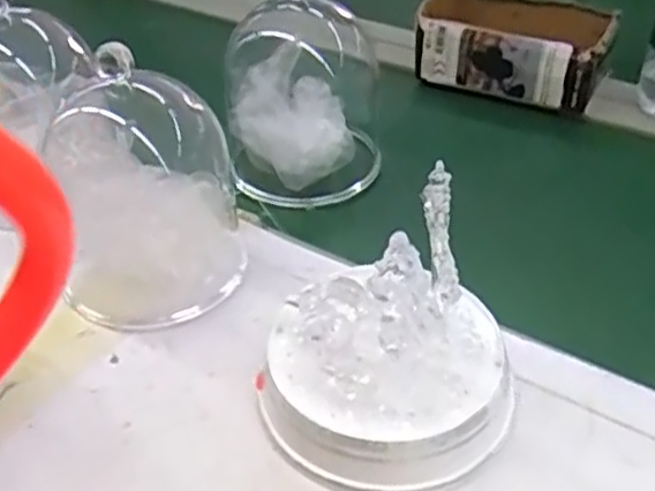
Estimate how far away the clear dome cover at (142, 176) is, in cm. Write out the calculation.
Edge pixels: (115, 54), (163, 327)
Actual span ≈ 18.7 cm
Span in pixels = √((163 - 115)² + (327 - 54)²) = 277 px
Focal length ≈ 780 px
Depth = focal length × actual span / span in pixels = 780 × 18.7 / 277 = 52.7 cm
